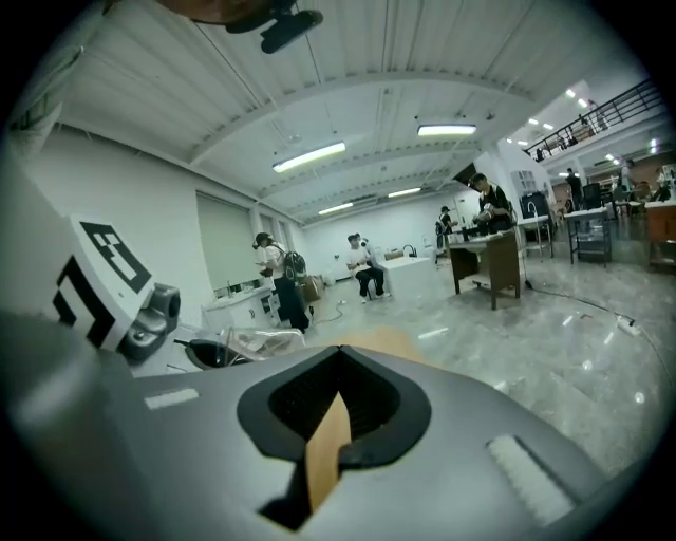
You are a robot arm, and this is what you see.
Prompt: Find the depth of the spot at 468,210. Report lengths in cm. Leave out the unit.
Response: 374.8

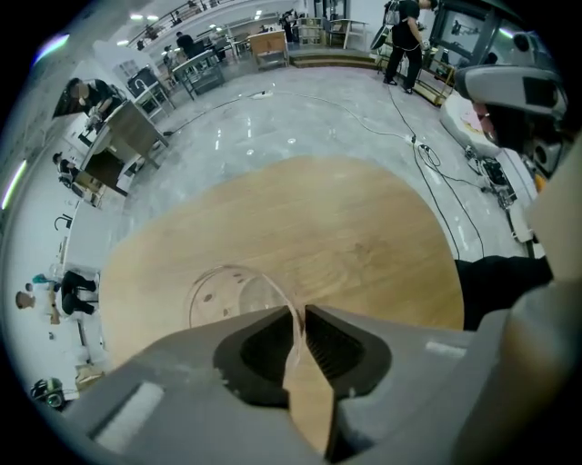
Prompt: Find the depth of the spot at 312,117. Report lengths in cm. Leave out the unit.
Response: 87.9

